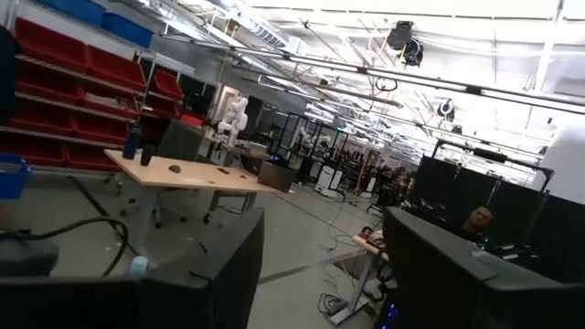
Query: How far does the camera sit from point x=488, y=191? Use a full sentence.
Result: The distance from the camera to point x=488, y=191 is 3.285 m.
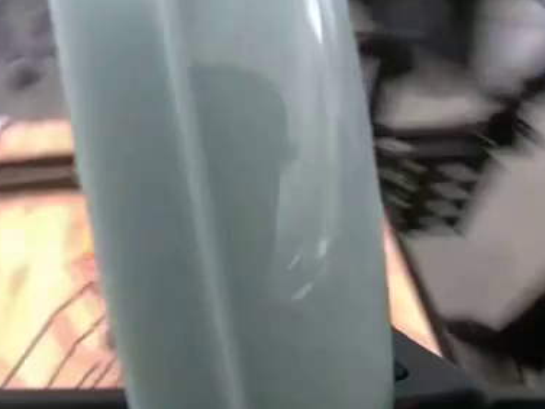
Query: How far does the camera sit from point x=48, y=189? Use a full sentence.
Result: The distance from the camera to point x=48, y=189 is 0.728 m.
